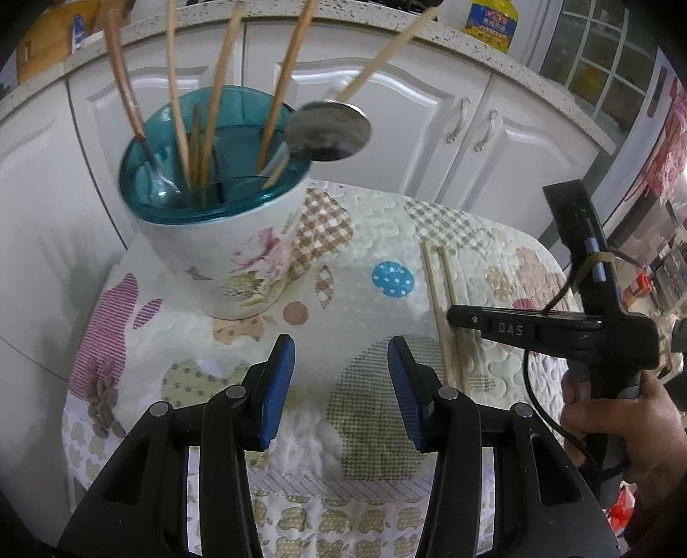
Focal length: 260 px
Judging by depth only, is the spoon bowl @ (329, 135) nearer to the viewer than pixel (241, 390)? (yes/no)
no
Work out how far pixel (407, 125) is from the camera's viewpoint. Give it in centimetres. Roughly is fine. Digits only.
43
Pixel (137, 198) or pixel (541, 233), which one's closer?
pixel (137, 198)
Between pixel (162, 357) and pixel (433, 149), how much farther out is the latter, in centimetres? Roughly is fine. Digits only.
31
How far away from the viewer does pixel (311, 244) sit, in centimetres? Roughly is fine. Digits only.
25
